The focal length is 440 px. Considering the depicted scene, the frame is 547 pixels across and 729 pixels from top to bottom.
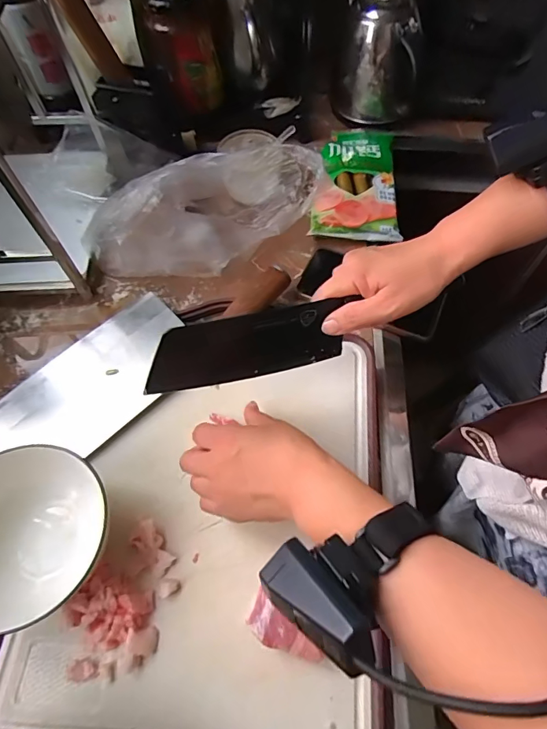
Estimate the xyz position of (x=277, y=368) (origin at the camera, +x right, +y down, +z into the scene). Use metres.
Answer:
(0.004, 0.003, 0.380)

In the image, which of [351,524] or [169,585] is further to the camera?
[169,585]

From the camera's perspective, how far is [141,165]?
586mm

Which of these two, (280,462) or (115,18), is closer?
(280,462)

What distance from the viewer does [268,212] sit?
55.1 cm

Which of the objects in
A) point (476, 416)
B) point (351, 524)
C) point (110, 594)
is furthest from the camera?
point (476, 416)

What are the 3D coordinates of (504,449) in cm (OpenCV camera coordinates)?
(13.9, 5.1, 26.0)

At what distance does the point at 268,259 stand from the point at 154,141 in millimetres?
222

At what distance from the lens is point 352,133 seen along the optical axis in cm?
62.5

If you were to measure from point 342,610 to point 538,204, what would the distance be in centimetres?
29.8

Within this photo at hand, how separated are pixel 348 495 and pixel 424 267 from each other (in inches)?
6.91

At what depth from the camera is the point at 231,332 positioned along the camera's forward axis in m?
0.333

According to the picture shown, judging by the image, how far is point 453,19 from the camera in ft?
2.428

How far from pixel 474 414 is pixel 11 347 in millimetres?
520

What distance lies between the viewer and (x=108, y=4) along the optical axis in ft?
1.726

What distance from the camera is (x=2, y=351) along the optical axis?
49.9cm

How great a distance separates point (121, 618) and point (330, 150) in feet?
1.892

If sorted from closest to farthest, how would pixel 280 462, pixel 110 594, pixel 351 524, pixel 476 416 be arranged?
pixel 351 524, pixel 280 462, pixel 110 594, pixel 476 416

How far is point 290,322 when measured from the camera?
0.349 meters

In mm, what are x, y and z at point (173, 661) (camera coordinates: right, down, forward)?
(-76, 227, 355)

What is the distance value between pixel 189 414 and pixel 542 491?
0.307m

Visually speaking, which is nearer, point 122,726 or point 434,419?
point 122,726

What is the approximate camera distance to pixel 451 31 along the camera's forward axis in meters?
0.704
